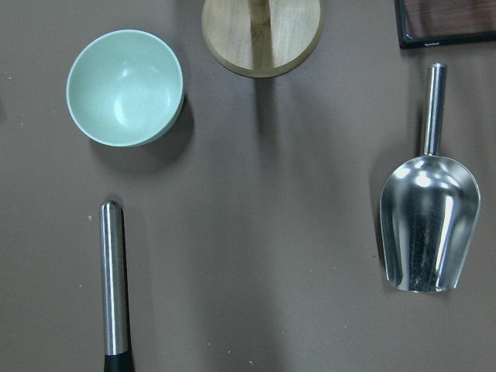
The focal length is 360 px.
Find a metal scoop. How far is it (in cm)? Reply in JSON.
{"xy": [431, 195], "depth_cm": 36.6}
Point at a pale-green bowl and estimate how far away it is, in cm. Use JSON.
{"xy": [125, 89], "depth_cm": 44.3}
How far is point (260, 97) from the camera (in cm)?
43.4
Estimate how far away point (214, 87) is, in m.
0.442
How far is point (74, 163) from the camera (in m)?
0.450
